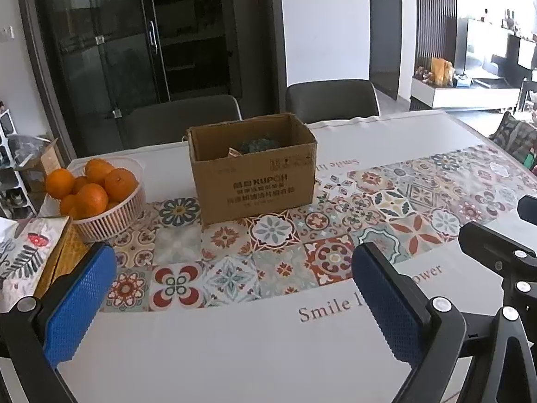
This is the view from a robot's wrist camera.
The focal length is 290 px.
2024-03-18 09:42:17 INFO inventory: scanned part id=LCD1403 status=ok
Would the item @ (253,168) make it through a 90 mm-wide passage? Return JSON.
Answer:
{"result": false}
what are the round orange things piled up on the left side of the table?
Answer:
they look like oranges, heaped in a basket.
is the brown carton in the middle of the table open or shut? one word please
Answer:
open
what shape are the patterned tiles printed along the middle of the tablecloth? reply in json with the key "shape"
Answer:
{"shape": "square"}
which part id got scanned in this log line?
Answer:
it was LCD1403
